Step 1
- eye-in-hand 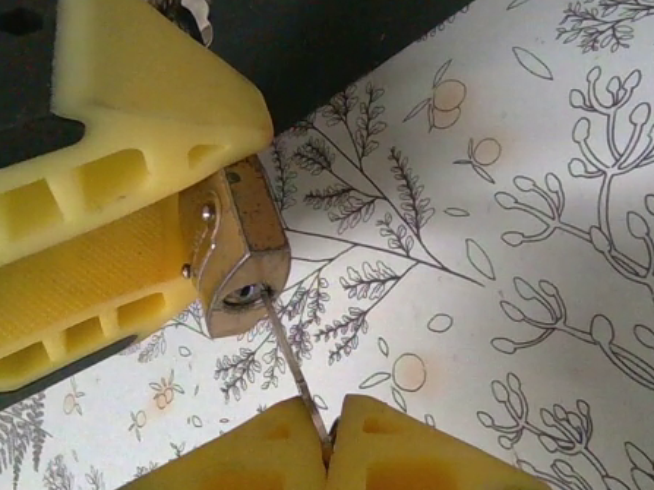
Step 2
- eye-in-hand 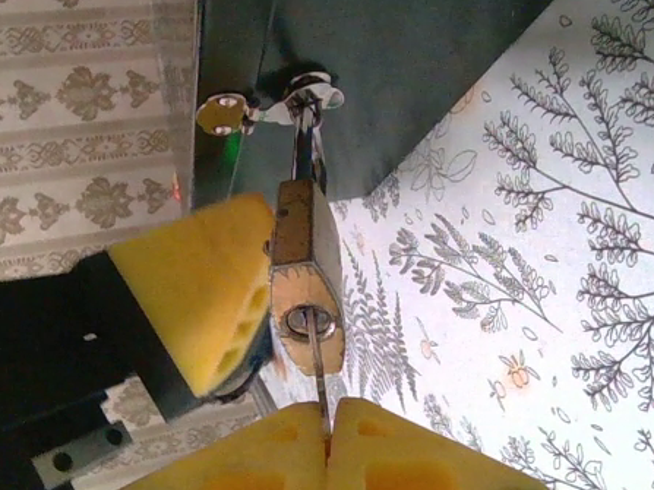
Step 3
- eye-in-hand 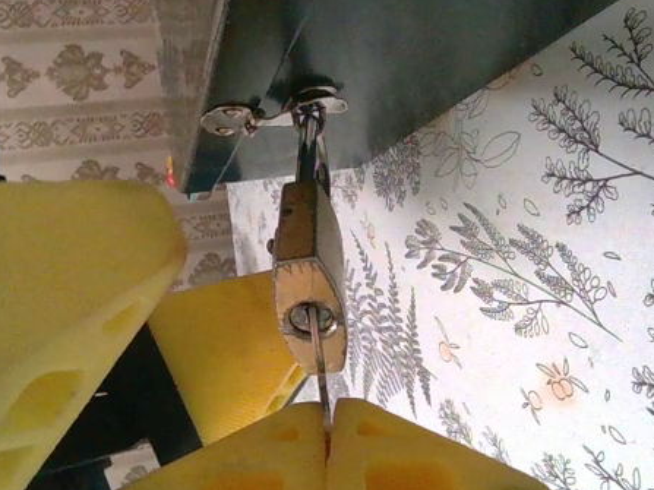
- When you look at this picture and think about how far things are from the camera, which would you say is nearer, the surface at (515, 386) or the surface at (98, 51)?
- The surface at (515, 386)
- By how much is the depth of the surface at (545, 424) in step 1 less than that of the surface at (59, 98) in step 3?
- 57 centimeters
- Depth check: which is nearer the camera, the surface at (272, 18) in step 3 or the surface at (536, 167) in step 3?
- The surface at (272, 18) in step 3
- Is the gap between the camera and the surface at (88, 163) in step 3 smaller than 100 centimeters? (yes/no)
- Yes
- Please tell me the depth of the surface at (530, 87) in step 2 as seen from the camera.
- 15 centimeters
